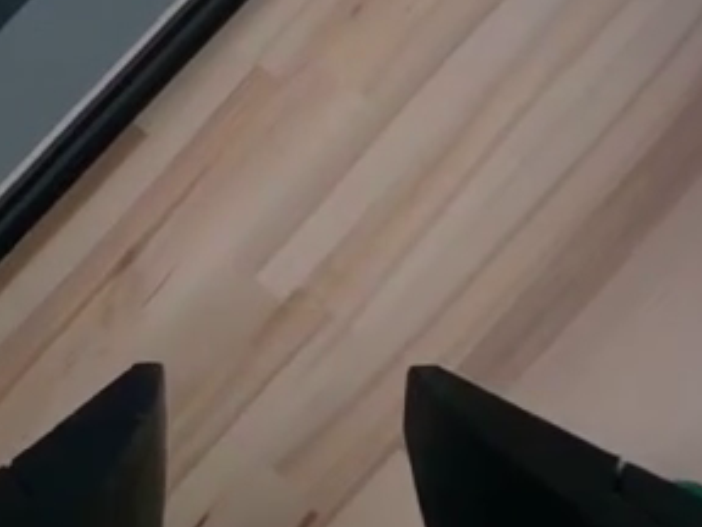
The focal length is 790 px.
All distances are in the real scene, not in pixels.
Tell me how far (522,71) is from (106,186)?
9.86 inches

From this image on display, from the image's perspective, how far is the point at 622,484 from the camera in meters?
0.075

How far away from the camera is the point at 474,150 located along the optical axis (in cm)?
45.2

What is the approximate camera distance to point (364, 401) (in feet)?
1.345

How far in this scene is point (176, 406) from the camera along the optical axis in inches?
16.41

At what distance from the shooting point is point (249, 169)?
1.510ft

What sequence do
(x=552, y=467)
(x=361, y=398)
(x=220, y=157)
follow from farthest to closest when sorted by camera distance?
1. (x=220, y=157)
2. (x=361, y=398)
3. (x=552, y=467)

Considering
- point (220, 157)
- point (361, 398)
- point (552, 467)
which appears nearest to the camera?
point (552, 467)

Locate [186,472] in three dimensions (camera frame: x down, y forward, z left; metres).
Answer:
(0.109, 0.405, 0.087)

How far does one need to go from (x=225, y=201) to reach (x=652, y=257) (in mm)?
225

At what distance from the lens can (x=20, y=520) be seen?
0.060m

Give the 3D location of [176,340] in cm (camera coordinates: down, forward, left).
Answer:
(4.3, 42.9, 9.8)

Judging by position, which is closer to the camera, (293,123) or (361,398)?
(361,398)

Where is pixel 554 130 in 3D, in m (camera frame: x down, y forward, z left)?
(-0.072, 0.451, -0.107)

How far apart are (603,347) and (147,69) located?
0.301 meters

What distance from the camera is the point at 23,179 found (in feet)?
1.496

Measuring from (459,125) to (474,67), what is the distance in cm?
3.8

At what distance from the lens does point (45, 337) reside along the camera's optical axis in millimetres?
436

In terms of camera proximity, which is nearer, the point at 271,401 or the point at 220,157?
the point at 271,401

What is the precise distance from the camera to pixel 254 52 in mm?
487

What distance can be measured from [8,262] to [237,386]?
0.542 feet

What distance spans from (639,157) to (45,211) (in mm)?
337

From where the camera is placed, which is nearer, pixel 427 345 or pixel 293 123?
pixel 427 345
